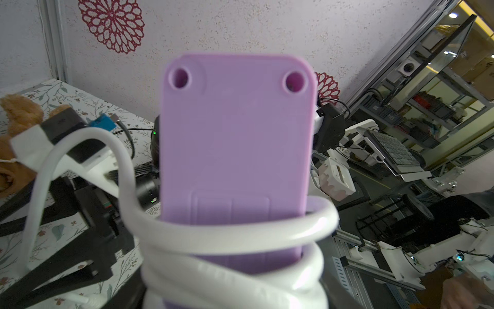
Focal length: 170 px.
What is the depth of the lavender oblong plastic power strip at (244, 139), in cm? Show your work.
Physical size: about 4.9 cm
Edge pixels: (160, 139), (311, 140)
Size in pixels = sqrt((311 - 160)^2 + (140 - 139)^2) = 151 px
Depth = focal length * physical size / size in pixels = 170 * 4.9 / 151 = 5.5 cm
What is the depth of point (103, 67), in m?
0.661
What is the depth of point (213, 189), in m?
0.058
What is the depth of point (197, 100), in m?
0.055
